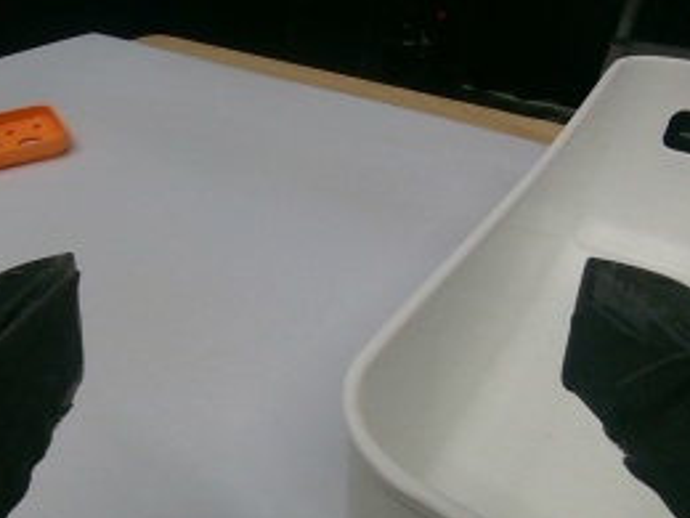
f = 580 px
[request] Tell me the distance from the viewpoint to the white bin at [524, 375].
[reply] approximately 24.8 cm
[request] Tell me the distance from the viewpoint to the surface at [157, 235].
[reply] approximately 31.4 cm
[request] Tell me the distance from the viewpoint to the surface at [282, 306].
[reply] approximately 27.3 cm
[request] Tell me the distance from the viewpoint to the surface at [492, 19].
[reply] approximately 212.3 cm
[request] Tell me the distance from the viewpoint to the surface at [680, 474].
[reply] approximately 8.0 cm
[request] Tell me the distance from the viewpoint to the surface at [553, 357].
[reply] approximately 25.7 cm
